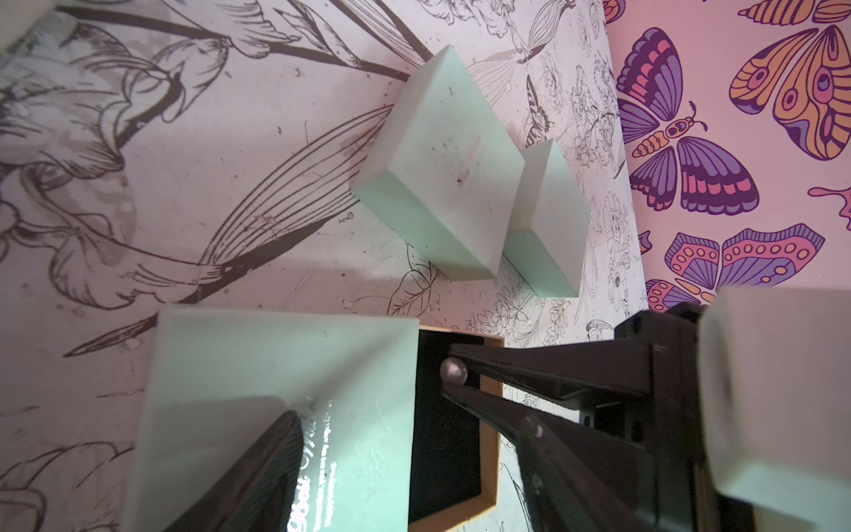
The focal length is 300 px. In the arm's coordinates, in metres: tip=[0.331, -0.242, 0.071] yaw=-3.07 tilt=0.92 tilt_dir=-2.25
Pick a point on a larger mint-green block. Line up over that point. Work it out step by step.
Larger mint-green block: at (439, 176)
Going straight down, the gripper lands at: (367, 410)
Gap right in the image: about 0.037 m
Gap up in the image: about 0.098 m
Image right, in the arm's axes = (cos(yaw), sin(yaw)) = (cos(-3.07), sin(-3.07)) = (-0.997, -0.072)
Image up, in the arm's axes = (-sin(yaw), cos(yaw)) = (0.072, -0.997)
Move = gap right * image right + gap up * image up = 0.037 * (-0.997, -0.072) + 0.098 * (0.072, -0.997) = (-0.030, -0.100) m
Target = tip + move = (0.331, -0.242) + (-0.030, -0.100) = (0.301, -0.342) m
Length of the move = sqrt((-0.030)^2 + (-0.100)^2) = 0.104 m
Lined up to begin with (within 0.02 m)? 0.104 >= 0.02, so no
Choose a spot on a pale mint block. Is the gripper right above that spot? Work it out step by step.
Pale mint block: at (551, 215)
Going straight down, the gripper lands at: (367, 410)
Gap right in the image: about 0.162 m
Gap up in the image: about 0.104 m
Image right, in the arm's axes = (cos(yaw), sin(yaw)) = (cos(-3.07), sin(-3.07)) = (-0.997, -0.072)
Image up, in the arm's axes = (-sin(yaw), cos(yaw)) = (0.072, -0.997)
Move = gap right * image right + gap up * image up = 0.162 * (-0.997, -0.072) + 0.104 * (0.072, -0.997) = (-0.154, -0.115) m
Target = tip + move = (0.331, -0.242) + (-0.154, -0.115) = (0.177, -0.357) m
Length of the move = sqrt((-0.154)^2 + (-0.115)^2) = 0.192 m
Lined up (within 0.02 m)? 0.192 >= 0.02, so no
